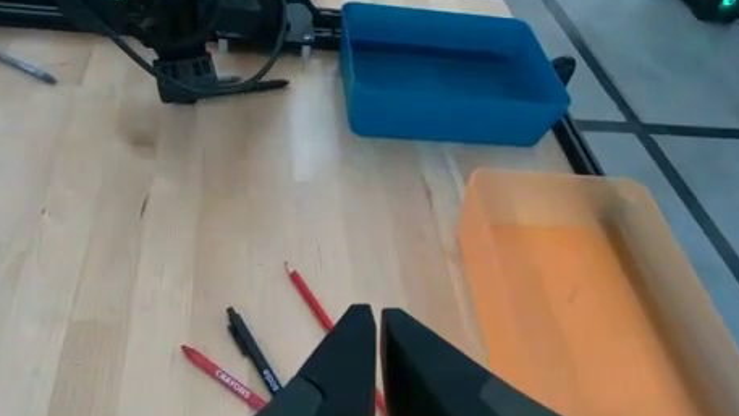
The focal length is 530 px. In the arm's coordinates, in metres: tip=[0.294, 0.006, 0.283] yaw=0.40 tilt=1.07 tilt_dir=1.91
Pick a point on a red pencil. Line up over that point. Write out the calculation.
Red pencil: pixel (196, 356)
Going straight down, the gripper lands: below the image
Gap right in the image ≈ -0.086 m
Gap up in the image ≈ 0.141 m
Image right, in the arm's axes = (cos(yaw), sin(yaw)) = (cos(0.40), sin(0.40)) = (0.921, 0.389)
Image up, in the arm's axes = (-sin(yaw), cos(yaw)) = (-0.389, 0.921)
Move = gap right * image right + gap up * image up = -0.086 * (0.921, 0.389) + 0.141 * (-0.389, 0.921) = (-0.134, 0.096) m
Target = tip + move = (0.294, 0.006) + (-0.134, 0.096) = (0.160, 0.102) m
Length of the move = sqrt((-0.134)^2 + 0.096^2) = 0.165 m
Lined up already (within 0.02 m)? 0.165 >= 0.02, so no
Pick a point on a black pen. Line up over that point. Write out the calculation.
Black pen: pixel (240, 331)
Going straight down, the gripper lands: below the image
Gap right in the image ≈ -0.055 m
Gap up in the image ≈ 0.165 m
Image right, in the arm's axes = (cos(yaw), sin(yaw)) = (cos(0.40), sin(0.40)) = (0.921, 0.389)
Image up, in the arm's axes = (-sin(yaw), cos(yaw)) = (-0.389, 0.921)
Move = gap right * image right + gap up * image up = -0.055 * (0.921, 0.389) + 0.165 * (-0.389, 0.921) = (-0.115, 0.131) m
Target = tip + move = (0.294, 0.006) + (-0.115, 0.131) = (0.179, 0.137) m
Length of the move = sqrt((-0.115)^2 + 0.131^2) = 0.174 m
Lined up already (within 0.02 m)? 0.174 >= 0.02, so no
